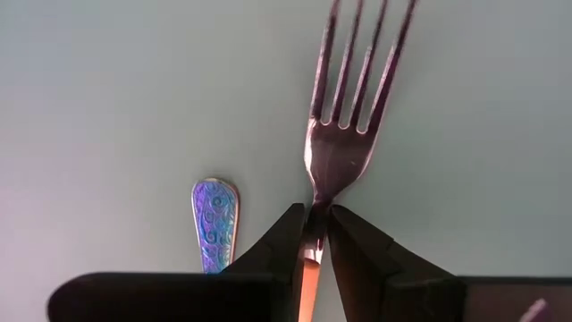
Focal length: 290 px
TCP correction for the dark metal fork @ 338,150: 0.01 m right, then 0.02 m up
